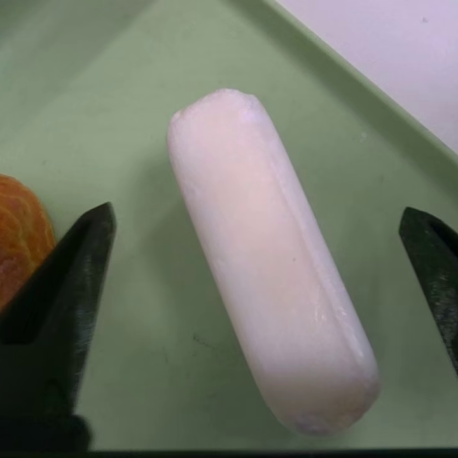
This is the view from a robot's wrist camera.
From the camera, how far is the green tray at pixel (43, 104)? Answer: Around 16.9 centimeters.
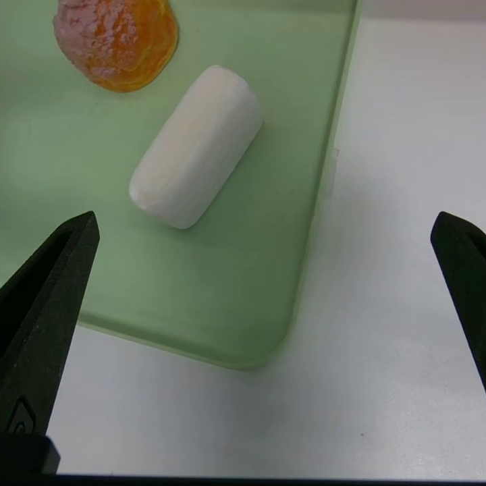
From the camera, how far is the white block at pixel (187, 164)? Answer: Around 22.3 centimeters.
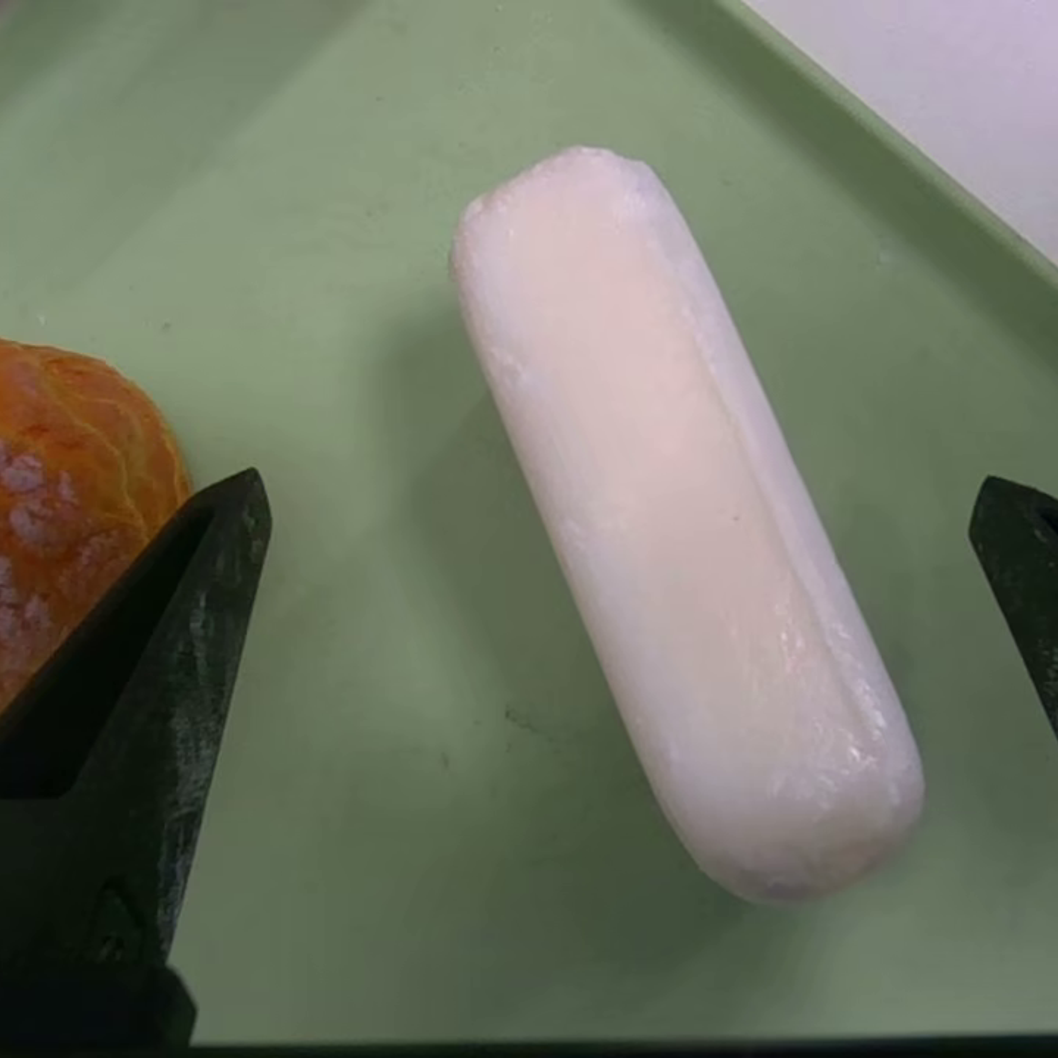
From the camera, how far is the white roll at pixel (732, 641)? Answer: Around 9.5 centimeters.
